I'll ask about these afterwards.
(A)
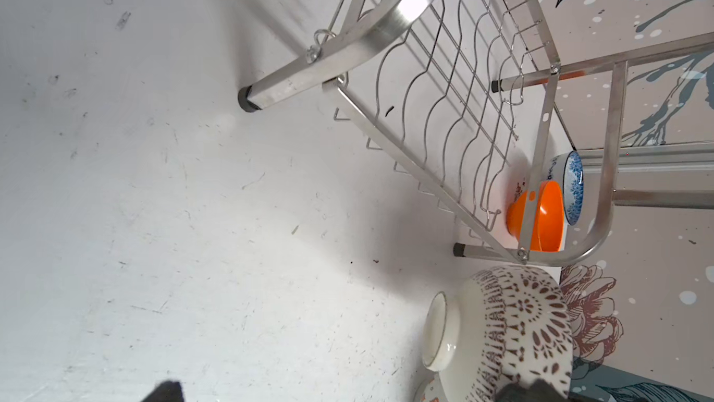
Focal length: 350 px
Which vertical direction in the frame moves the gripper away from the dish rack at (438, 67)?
down
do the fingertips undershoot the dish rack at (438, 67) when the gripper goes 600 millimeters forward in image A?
no
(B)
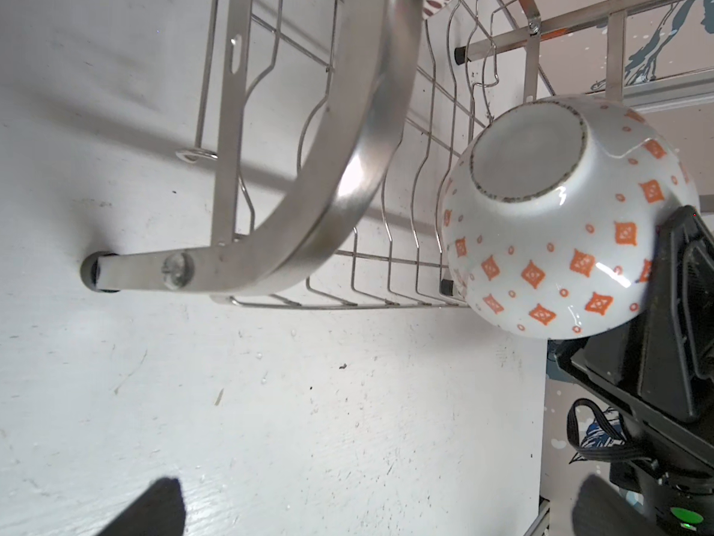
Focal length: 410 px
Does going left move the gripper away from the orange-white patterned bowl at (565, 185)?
yes
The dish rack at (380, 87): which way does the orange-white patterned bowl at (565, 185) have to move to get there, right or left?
left
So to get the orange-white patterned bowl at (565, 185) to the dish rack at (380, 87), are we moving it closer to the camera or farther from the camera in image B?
closer
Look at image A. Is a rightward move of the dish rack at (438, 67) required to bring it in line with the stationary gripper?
no
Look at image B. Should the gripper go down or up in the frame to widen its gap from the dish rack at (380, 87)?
down
